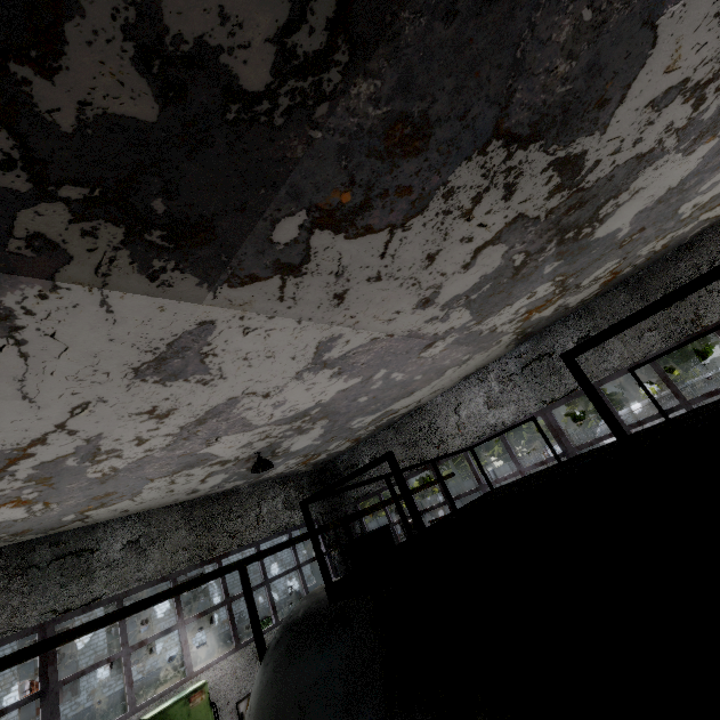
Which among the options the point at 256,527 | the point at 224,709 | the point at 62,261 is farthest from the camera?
the point at 256,527

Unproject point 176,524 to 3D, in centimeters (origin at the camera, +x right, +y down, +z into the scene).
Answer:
(-537, 480, 1070)

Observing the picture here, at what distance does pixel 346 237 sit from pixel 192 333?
6.75ft

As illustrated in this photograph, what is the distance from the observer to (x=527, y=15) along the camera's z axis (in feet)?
8.30

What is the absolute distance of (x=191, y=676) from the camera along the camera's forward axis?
30.0 ft

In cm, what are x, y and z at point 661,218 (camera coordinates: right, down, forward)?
(534, -251, 645)

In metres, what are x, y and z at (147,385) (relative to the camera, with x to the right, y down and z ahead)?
(-2.75, 0.32, 4.75)

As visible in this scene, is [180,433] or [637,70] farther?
[180,433]

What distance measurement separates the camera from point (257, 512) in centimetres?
1252

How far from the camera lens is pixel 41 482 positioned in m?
6.07

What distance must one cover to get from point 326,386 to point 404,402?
169 inches

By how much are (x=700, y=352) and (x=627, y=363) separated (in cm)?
3561

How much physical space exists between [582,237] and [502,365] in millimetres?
5237

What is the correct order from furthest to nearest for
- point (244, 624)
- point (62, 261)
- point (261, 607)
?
point (261, 607) → point (244, 624) → point (62, 261)

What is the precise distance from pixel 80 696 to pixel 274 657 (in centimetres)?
3058

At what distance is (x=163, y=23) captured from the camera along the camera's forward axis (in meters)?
1.87

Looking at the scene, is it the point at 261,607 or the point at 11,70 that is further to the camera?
the point at 261,607

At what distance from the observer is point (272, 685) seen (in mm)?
4281

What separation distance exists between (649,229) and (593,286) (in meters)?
1.81

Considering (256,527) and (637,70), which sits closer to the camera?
(637,70)

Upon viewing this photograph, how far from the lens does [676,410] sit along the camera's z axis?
8130 millimetres

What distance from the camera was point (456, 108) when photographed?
2.96 m

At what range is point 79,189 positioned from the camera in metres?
2.40
